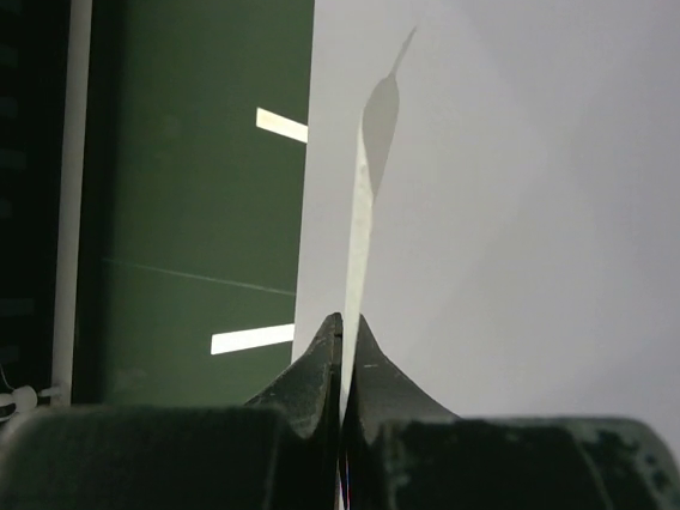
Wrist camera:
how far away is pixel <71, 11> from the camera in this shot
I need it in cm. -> 284.2
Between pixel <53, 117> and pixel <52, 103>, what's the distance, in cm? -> 8.5
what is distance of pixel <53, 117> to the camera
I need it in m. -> 2.945
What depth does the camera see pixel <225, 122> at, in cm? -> 220.0
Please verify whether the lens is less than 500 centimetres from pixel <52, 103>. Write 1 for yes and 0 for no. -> 1
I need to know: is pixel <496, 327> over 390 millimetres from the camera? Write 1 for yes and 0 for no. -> 1
